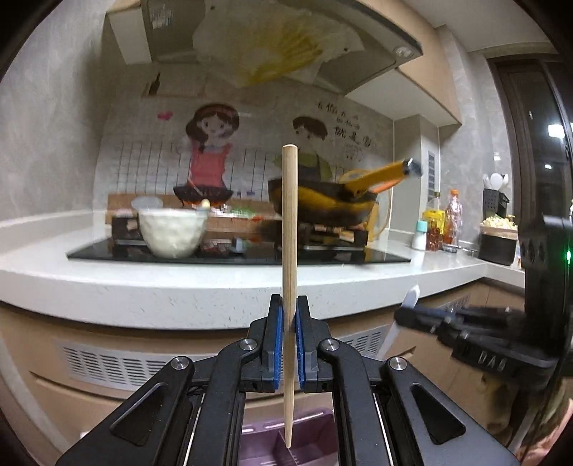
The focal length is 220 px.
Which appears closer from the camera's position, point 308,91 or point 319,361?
point 319,361

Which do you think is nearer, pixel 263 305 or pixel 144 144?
pixel 263 305

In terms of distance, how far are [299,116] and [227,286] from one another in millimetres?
838

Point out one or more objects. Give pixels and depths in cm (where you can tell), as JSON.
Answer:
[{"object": "dark wok", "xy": [322, 204], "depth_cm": 48.6}, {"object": "wooden chopstick", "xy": [288, 214], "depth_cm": 10.0}, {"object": "purple divided organizer", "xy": [311, 433]}, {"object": "spoon", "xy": [411, 295], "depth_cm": 16.4}, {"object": "pale stone counter", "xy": [178, 286], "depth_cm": 20.7}, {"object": "white bowl", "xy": [172, 233], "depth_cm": 27.8}]

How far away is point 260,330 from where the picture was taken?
3.60 inches

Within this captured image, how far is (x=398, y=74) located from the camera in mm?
584

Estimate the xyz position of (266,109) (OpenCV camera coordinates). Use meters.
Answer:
(-0.084, -0.532, 0.770)

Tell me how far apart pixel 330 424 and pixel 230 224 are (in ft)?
2.278

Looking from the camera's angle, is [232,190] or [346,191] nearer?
[346,191]

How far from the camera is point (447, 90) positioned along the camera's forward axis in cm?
69.1

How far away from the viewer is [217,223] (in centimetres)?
76.5

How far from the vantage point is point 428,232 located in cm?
78.8

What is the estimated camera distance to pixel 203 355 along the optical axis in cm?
25.0

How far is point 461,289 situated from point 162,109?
3.951ft

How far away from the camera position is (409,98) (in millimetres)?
734

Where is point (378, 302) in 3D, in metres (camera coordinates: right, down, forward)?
(0.143, 0.096, 0.320)

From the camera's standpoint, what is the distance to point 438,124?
0.876m

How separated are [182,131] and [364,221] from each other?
697mm
